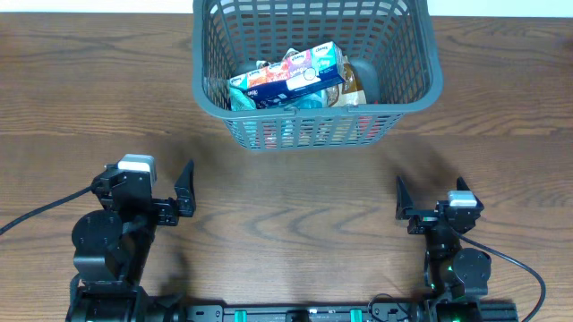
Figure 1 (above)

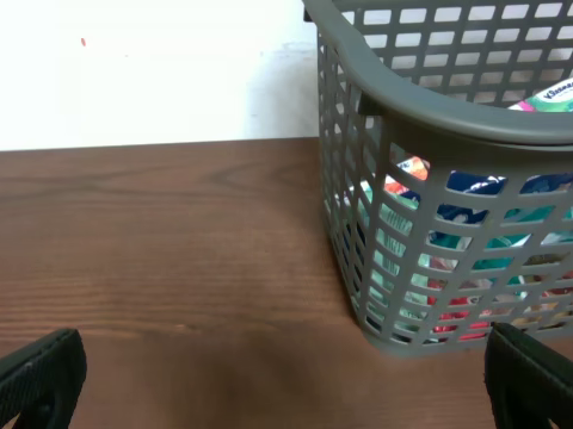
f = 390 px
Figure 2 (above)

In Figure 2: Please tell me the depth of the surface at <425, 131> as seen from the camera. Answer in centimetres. 17.8
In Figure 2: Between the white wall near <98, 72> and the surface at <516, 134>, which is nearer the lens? surface at <516, 134>
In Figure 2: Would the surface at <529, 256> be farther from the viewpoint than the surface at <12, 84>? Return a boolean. False
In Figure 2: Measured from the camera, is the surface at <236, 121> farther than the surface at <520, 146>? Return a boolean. True
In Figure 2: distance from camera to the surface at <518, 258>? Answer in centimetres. 24.2
